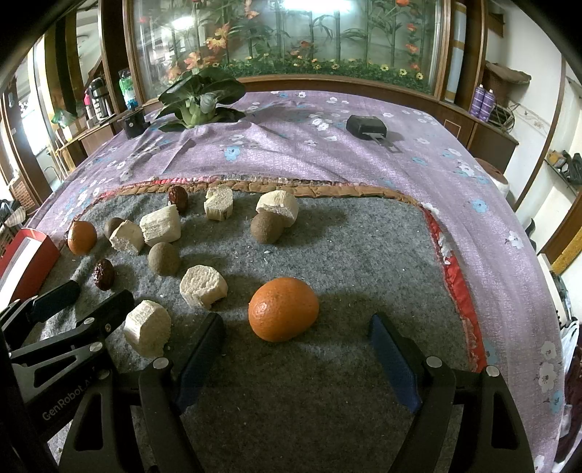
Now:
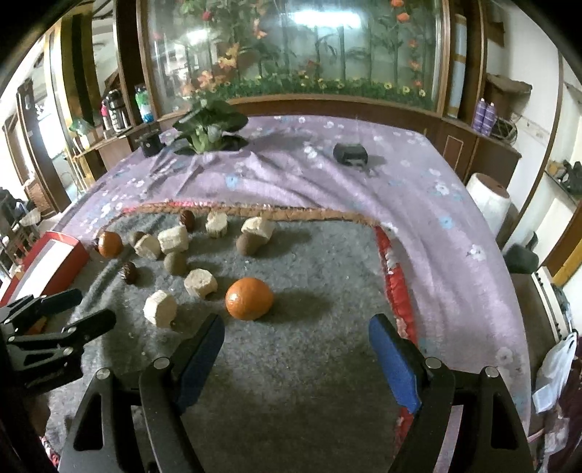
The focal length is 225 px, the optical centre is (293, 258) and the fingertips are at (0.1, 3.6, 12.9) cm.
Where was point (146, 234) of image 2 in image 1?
[124, 221]
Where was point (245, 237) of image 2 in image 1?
[263, 218]
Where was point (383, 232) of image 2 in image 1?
[429, 213]
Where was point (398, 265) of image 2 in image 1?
[452, 253]
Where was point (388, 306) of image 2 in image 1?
[452, 304]
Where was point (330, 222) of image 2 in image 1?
[368, 199]
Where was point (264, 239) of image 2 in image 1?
[289, 221]
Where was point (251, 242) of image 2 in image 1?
[272, 224]
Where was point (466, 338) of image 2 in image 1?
[518, 334]
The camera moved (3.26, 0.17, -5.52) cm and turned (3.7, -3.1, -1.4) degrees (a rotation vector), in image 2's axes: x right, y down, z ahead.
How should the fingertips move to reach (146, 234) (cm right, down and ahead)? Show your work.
Match in image 1: (124, 221)
Lens distortion: too large to triangulate
Depth by eye ≈ 21.4 cm
Right of the camera ≈ -16.8 cm
Down from the camera ≈ -2.7 cm
Offset = (right, down, depth) - fingertips = (-16.8, -2.7, 21.4) - (0.1, 3.6, 12.9) = (-16.9, -6.3, 8.5) cm
If I closed now, would that point be between the fingertips? no
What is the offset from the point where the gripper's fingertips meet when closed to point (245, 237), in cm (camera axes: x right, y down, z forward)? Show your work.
Match in image 1: (263, 218)
Lens distortion: small
Corrected for the turn = (263, 218) rotated by (-3.7, 3.1, 1.4) degrees = (276, 232)
Disparity in x = 276 - 245 = 31 px
Pixels from centre = 276 - 293 = -17 px
Depth = (focal length × move right - pixels from centre × move ahead) / disparity = (225 × 3.26 - (-17) × (-5.52)) / 31 = (733.5 - 93.84) / 31 = 639.66 / 31 = 20.6 cm
Right of the camera = (x - centre x) × depth / focal length = (245 - 293) × 20.6 / 225 = -4.4 cm
Down from the camera = (y - centre y) × depth / focal length = (237 - 258) × 20.6 / 225 = -1.9 cm
Offset = (right, down, depth) - fingertips = (-4.4, -1.9, 20.6) - (0.1, 3.6, 12.9) = (-4.5, -5.5, 7.7) cm
If I closed now, would that point be between the fingertips? no
